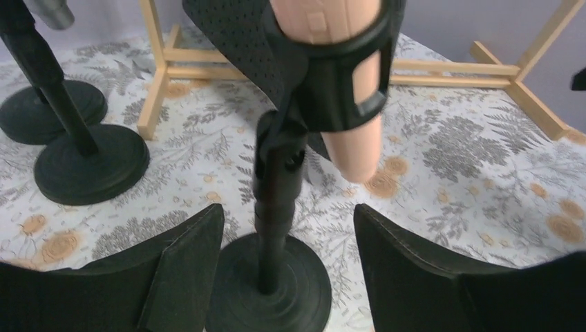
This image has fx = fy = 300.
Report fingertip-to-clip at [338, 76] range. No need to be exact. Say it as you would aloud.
Three inches
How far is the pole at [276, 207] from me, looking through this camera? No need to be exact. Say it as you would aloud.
Six inches
